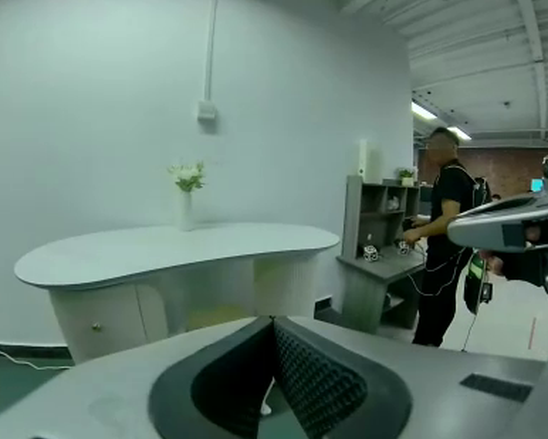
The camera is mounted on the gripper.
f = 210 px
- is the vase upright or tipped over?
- upright
- Quick one: point (338, 291) nearer the lens than point (114, 61)?
- Nope.
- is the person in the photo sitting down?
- no, standing
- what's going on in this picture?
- a wide-angle indoor view shows a white curved desk with a vase of flowers against a pale wall, while a person in dark clothes stands at a grey desk with shelves on the right.
- What's the length of the vector from the table near (181, 252) to point (392, 293)? A rough figure will do.
- 1853 mm.
